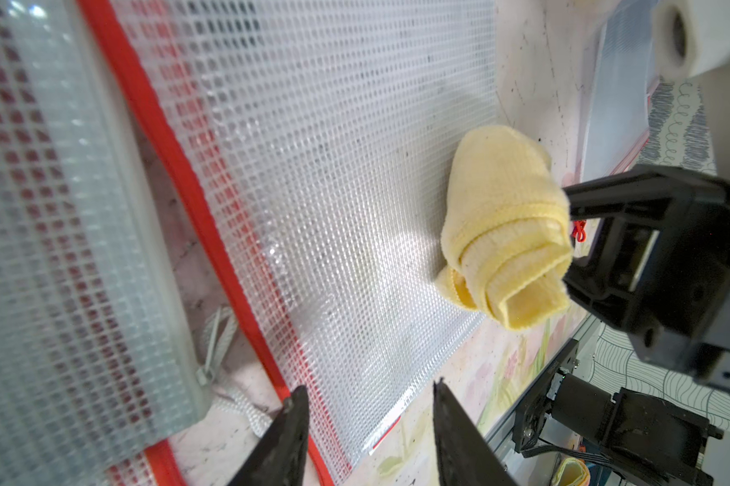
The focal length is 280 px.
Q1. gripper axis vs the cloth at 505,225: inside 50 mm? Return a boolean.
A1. false

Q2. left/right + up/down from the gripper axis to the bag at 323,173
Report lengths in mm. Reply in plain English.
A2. In the plane perpendicular to the gripper's axis, the tool must move to align with the bag at 323,173 by 18 mm to the left and 63 mm up.

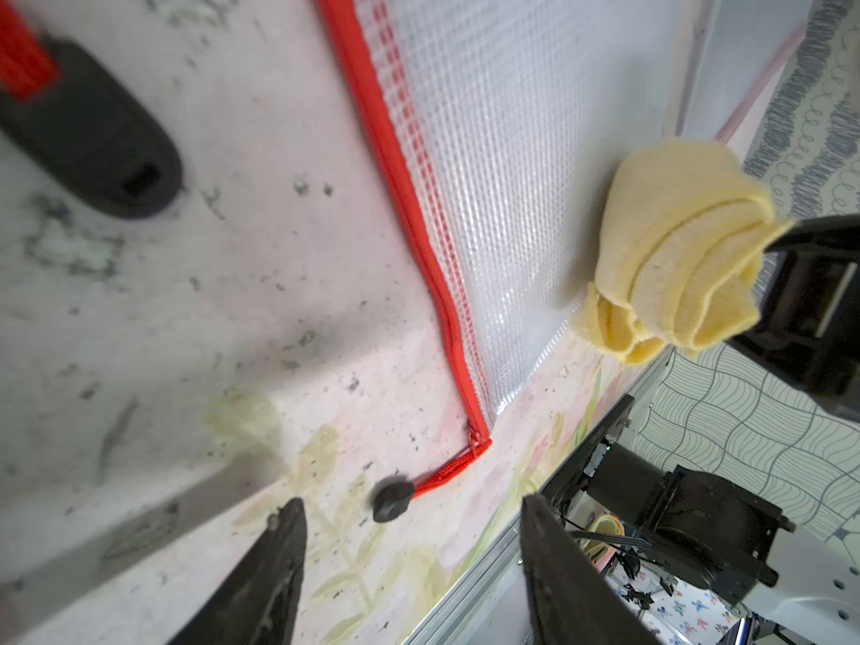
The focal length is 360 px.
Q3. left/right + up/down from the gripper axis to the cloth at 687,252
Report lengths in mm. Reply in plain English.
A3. In the plane perpendicular to the gripper's axis, the tool must move to align with the cloth at 687,252 by 93 mm to the right and 50 mm up.

